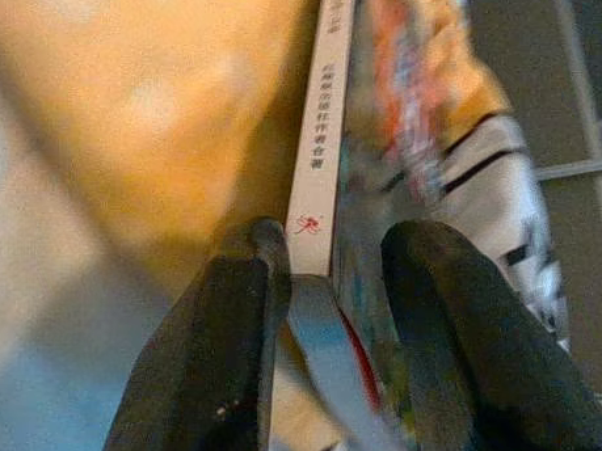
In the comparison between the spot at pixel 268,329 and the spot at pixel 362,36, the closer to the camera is the spot at pixel 268,329.
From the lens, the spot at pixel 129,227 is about 0.10 meters away.
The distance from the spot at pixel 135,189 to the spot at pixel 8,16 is 0.04 meters.
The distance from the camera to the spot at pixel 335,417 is 0.15 meters.
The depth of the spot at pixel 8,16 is 0.08 meters.
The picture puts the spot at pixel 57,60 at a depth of 0.09 meters.
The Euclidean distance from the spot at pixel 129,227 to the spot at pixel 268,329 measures 0.04 meters.
